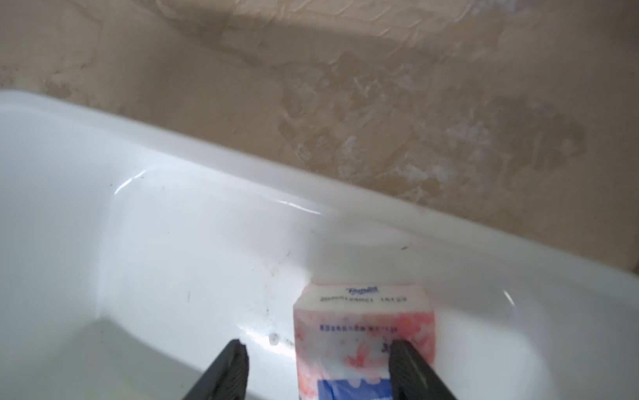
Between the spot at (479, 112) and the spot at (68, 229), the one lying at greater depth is the spot at (68, 229).
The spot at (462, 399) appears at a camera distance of 11.7 cm.
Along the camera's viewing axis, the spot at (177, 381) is 15.2 cm out.
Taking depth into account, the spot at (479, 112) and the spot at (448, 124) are 1.3 cm apart.
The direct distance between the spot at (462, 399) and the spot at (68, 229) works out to 20.9 cm.
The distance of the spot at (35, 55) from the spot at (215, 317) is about 18.6 cm.
